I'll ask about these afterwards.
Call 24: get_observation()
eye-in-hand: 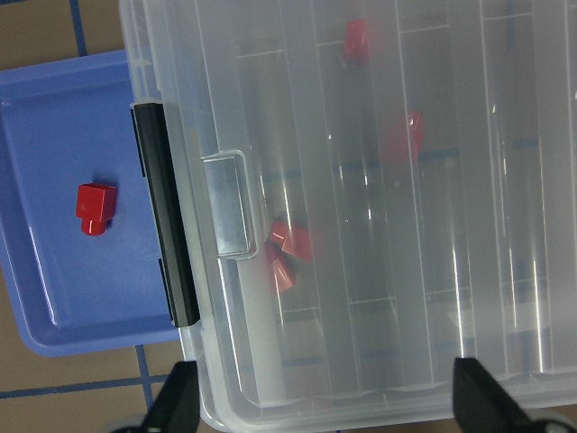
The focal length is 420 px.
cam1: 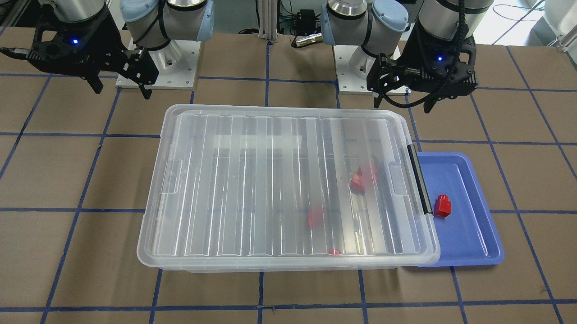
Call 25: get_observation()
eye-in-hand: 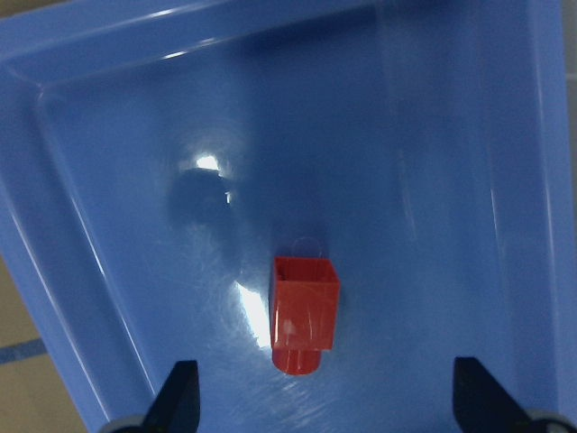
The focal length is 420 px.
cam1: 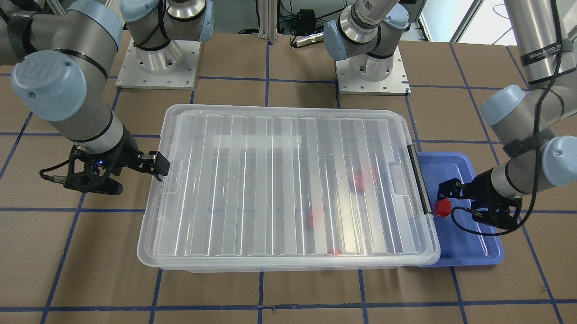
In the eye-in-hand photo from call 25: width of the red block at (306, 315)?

33 mm

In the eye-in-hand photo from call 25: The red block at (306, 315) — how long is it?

62 mm

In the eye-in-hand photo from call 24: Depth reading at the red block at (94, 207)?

467 mm

